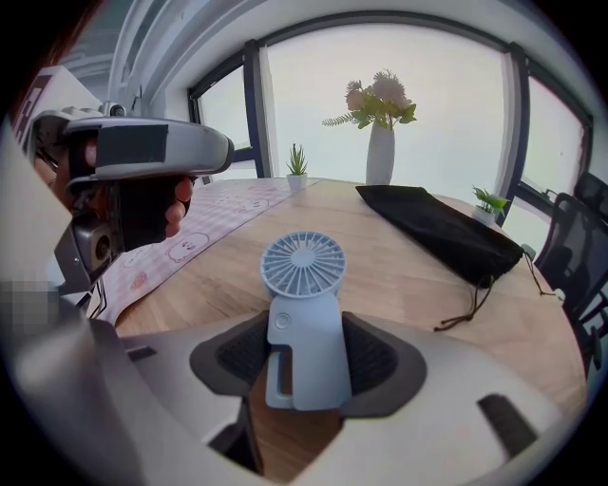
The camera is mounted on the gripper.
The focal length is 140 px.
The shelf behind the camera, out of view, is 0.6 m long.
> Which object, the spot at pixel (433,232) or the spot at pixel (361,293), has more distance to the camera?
spot at pixel (433,232)
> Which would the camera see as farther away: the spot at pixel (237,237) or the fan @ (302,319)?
spot at pixel (237,237)
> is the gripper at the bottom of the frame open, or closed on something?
closed on something
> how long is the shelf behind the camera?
0.6 m
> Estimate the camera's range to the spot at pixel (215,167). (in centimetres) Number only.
7.2
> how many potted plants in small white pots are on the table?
There are two small potted plants.
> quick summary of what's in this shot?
A gripper holds a small light-blue fan over a round wooden table with a black drawstring pouch, a vase of flowers and small potted plants, with another gripper device held by a hand at left.
